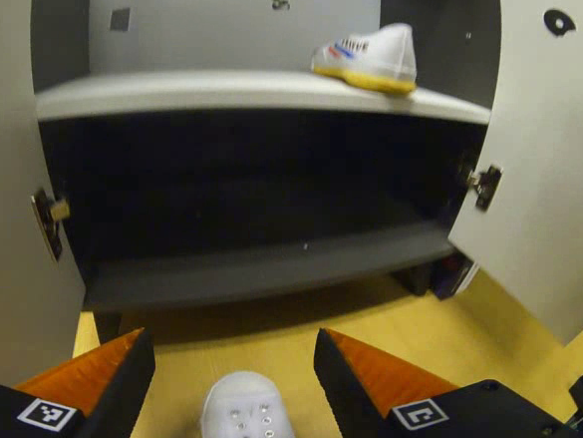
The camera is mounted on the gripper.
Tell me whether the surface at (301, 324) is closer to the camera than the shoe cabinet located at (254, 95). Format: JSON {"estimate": false}
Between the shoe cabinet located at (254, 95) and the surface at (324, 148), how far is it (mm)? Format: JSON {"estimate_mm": 364}
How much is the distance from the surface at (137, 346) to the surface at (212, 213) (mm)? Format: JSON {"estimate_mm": 296}
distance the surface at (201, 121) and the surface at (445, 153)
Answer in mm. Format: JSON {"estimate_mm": 367}
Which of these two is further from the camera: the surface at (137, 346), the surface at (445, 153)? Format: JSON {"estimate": "surface at (445, 153)"}
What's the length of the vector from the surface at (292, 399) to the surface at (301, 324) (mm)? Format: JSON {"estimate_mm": 122}
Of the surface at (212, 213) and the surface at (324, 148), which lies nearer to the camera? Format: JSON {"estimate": "surface at (212, 213)"}
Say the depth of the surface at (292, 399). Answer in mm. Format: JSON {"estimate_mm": 307}
